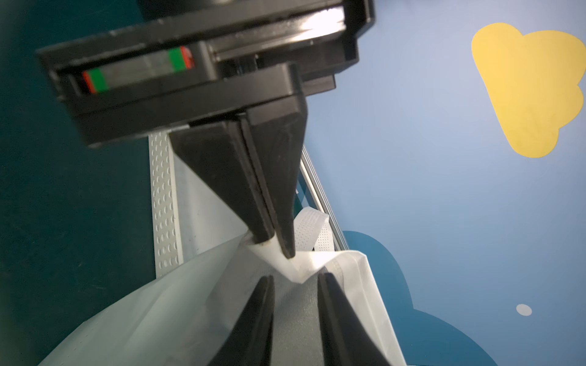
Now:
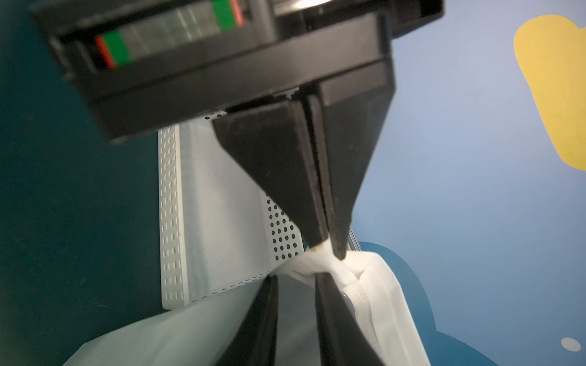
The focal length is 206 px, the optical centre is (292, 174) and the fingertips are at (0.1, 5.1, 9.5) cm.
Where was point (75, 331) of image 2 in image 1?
[75, 311]
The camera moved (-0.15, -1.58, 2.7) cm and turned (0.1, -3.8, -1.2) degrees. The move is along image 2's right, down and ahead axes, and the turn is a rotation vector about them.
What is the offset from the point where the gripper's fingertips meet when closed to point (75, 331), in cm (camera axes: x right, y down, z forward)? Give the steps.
In image 1: (75, 311)
Lens distortion: small
With the camera's turn undone = (75, 311) rotated by (-0.1, 3.8, 1.2) degrees = (99, 299)
Shift in y = 299 - 331 = -32 px
Pixels from centre = 299 - 174 = 125 px
Depth = (focal length · move down - pixels from centre · move ahead) / shift = (206 · (-1.58) - 125 · 2.7) / (-32) = (-325.48 - 337.5) / (-32) = -662.98 / (-32) = 20.7 cm
Right of the camera ≈ -21.9 cm
Down from the camera ≈ 14.8 cm
From the fingertips = (right, down, depth) - fingertips = (-21.9, 14.8, 20.7) - (0.1, 5.1, 9.5) = (-22.0, 9.7, 11.2) cm
If I closed now, would that point be between the fingertips? no
